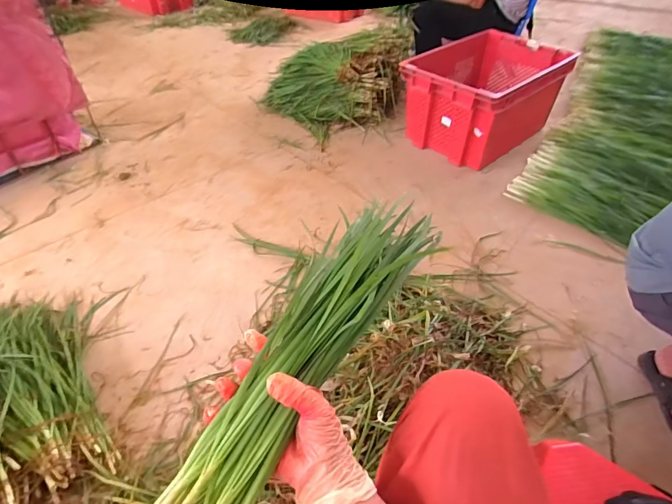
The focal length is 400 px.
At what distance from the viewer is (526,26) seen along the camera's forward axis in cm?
208.0

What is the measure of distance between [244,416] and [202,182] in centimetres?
120.0

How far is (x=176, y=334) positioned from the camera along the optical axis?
0.99m

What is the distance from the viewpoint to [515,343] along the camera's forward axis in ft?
3.13

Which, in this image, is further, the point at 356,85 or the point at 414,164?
the point at 356,85

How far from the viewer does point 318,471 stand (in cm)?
37.9

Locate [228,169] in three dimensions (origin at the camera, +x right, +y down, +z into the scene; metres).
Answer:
(-0.406, -0.312, 1.520)

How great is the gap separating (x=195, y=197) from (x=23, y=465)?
2.874ft

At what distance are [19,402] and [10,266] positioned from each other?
1.828ft

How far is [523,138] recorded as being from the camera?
1746 mm

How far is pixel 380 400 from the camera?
0.78 metres

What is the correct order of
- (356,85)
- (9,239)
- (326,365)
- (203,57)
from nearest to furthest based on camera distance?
1. (326,365)
2. (9,239)
3. (356,85)
4. (203,57)

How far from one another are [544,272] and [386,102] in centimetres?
100.1

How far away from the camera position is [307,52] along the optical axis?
76.02 inches

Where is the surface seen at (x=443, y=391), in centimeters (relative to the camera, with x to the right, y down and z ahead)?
(11.5, 14.9, 43.1)

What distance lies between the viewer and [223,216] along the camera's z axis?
1.31 metres

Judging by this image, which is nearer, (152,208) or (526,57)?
(152,208)

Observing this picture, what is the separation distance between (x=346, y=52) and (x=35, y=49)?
1.14m

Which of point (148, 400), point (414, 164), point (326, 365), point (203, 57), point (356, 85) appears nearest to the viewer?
point (326, 365)

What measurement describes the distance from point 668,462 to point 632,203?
0.89 m

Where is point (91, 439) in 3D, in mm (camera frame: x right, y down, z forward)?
(-477, 366, 787)

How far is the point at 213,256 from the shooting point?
1.20m
